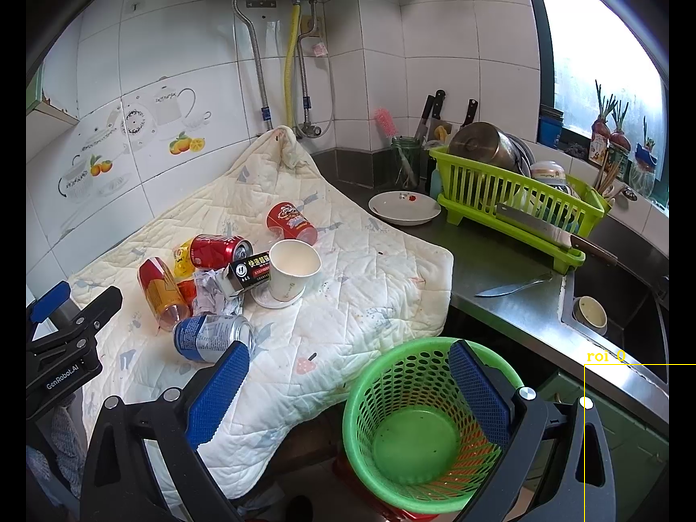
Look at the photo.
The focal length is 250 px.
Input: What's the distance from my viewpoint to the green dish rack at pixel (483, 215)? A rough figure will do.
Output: 0.48 meters.
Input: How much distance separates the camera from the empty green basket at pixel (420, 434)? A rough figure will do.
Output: Its depth is about 0.44 meters.
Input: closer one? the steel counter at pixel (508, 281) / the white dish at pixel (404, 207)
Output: That would be the steel counter.
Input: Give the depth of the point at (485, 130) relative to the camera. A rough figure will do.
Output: Close to 0.43 meters.
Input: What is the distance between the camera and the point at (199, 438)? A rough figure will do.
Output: Roughly 0.06 meters.
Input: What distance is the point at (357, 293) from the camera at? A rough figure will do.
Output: The depth is 0.40 meters.
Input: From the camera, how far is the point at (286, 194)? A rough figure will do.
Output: I'd estimate 0.62 meters.
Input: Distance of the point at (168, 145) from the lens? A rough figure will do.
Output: I'd estimate 0.44 meters.
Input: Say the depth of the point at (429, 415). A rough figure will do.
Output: Maybe 0.46 meters.
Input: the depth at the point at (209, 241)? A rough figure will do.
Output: About 0.37 meters.
